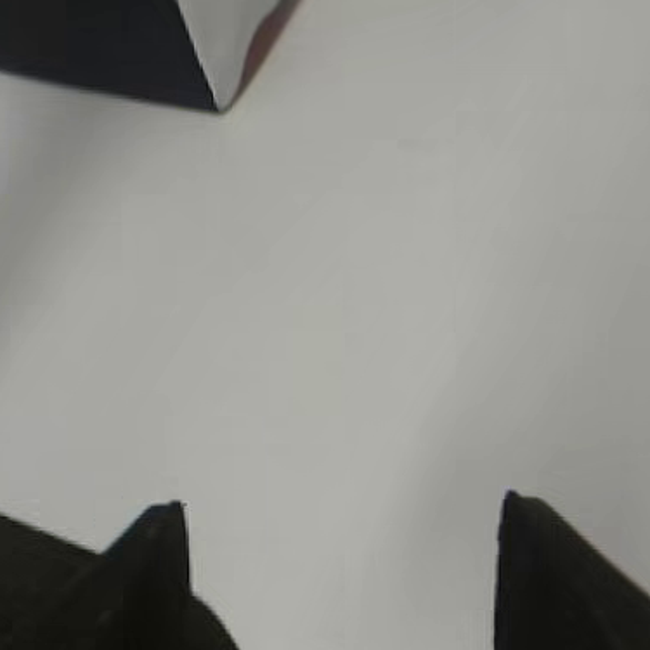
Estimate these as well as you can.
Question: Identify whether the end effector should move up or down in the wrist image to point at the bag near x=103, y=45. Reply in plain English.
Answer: It's up.

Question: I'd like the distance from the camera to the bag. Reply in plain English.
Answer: Looks like 39.0cm.

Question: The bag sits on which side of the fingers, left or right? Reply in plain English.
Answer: Left, that's it.

